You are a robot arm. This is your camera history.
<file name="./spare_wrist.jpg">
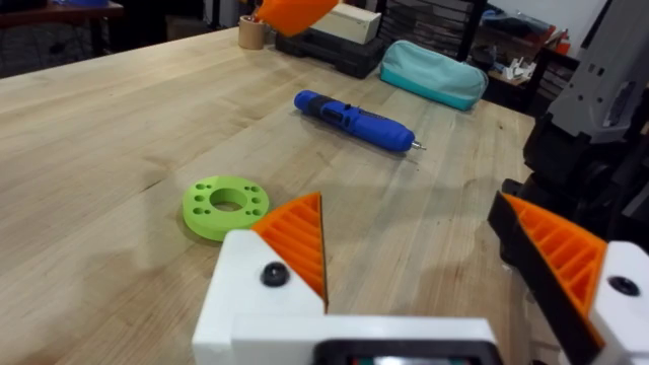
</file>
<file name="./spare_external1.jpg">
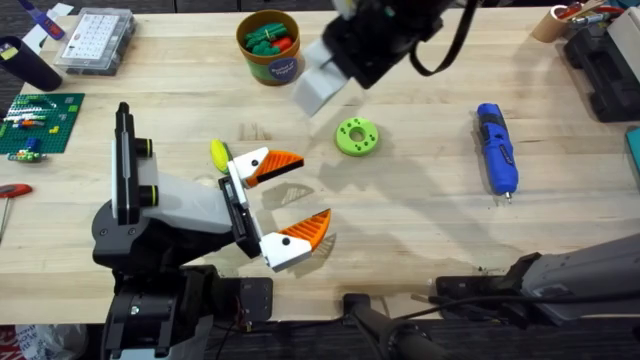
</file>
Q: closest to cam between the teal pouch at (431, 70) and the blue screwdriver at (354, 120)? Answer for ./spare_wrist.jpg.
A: the blue screwdriver
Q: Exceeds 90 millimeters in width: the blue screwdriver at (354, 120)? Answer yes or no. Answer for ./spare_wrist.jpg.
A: no
